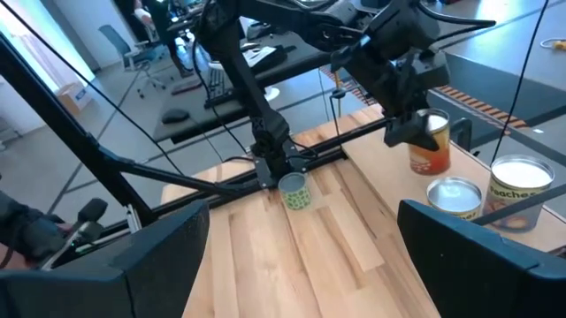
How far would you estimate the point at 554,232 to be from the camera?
1.357 ft

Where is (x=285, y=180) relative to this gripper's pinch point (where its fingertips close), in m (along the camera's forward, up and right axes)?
(0.551, -0.027, 0.002)

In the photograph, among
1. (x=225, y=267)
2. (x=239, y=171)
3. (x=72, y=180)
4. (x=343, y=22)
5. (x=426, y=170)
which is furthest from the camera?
(x=72, y=180)

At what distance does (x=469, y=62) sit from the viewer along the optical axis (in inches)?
100.46

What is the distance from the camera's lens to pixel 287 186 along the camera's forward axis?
644 mm

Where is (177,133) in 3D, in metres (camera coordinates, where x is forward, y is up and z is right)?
(1.009, 0.095, -0.360)

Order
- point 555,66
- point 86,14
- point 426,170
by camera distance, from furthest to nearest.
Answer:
1. point 86,14
2. point 555,66
3. point 426,170

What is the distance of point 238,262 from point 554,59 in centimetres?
292.8

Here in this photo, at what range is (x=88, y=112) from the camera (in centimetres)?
449.0

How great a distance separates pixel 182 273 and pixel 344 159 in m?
0.686

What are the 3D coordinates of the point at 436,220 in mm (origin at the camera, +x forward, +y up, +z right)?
(86, -18, 47)

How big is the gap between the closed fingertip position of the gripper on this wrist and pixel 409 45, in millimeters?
355

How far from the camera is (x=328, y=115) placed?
2503 mm

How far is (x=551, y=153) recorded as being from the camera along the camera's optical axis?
1567 mm

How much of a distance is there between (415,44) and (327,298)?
410 millimetres

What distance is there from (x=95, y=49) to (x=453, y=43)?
5.462m

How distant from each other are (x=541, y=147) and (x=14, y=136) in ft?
20.021

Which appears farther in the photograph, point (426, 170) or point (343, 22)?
point (426, 170)

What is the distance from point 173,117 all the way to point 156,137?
0.107 m

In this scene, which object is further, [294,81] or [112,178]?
[294,81]

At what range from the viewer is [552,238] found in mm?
408

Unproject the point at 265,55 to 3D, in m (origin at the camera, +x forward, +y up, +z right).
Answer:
(0.964, 0.356, -0.047)

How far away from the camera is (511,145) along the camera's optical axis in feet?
5.552

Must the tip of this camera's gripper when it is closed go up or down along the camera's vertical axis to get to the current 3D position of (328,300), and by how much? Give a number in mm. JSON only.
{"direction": "down", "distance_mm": 216}

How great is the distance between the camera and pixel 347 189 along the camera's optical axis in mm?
656

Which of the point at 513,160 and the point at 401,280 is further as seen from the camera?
the point at 401,280

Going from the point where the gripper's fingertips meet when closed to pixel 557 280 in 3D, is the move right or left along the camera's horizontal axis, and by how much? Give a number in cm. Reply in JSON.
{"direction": "right", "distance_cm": 4.1}
